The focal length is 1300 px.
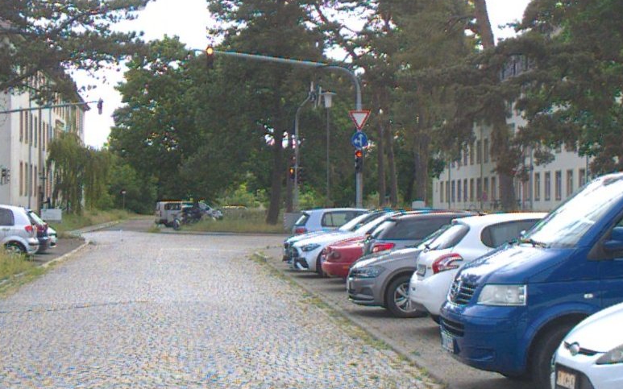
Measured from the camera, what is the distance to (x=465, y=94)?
1388 inches

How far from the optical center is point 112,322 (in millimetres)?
16903

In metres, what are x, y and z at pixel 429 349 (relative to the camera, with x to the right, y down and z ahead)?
(1.33, 1.69, 14.93)

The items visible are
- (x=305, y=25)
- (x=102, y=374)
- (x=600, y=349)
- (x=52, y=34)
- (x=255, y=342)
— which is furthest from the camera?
(x=305, y=25)

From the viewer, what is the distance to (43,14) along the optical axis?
54618 mm

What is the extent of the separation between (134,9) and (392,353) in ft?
134

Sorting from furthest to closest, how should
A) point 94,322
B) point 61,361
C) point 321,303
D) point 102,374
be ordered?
point 321,303
point 94,322
point 61,361
point 102,374

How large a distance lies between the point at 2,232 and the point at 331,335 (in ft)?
60.9

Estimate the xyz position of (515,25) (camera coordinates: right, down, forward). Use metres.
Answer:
(5.80, -4.61, 37.74)

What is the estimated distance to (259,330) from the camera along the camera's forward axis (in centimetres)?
1641

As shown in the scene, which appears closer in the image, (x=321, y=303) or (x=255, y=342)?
(x=255, y=342)

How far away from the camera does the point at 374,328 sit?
696 inches

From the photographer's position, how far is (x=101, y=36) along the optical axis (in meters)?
52.3

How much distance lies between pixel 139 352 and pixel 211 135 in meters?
65.3

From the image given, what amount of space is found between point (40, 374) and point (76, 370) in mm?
404

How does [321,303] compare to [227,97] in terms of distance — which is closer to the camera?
[321,303]

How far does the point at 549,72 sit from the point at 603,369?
28965mm

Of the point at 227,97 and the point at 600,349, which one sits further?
the point at 227,97

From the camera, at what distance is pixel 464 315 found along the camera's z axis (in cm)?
1146

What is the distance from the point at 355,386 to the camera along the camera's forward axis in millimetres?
11791

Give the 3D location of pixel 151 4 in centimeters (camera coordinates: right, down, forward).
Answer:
(-687, -778, 5535)

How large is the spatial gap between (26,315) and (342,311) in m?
4.98

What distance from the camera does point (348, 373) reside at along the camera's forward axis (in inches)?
494
